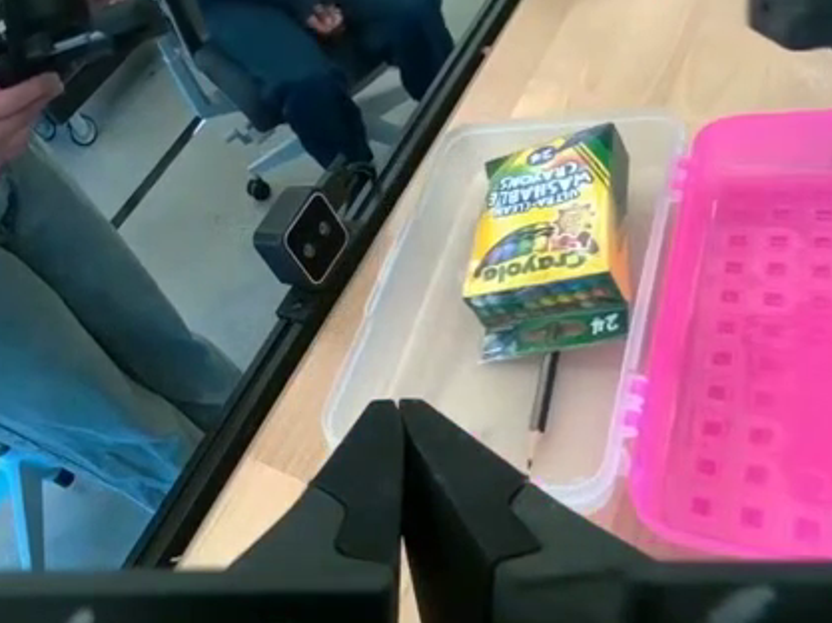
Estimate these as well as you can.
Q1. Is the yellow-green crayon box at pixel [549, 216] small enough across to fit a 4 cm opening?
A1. No

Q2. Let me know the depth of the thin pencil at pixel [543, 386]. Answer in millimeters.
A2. It's 302 mm away.

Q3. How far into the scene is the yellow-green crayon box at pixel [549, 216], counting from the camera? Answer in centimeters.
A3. I'd say 31.2 cm.

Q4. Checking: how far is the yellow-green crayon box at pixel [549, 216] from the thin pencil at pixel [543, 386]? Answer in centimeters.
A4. The distance is about 8.2 cm.

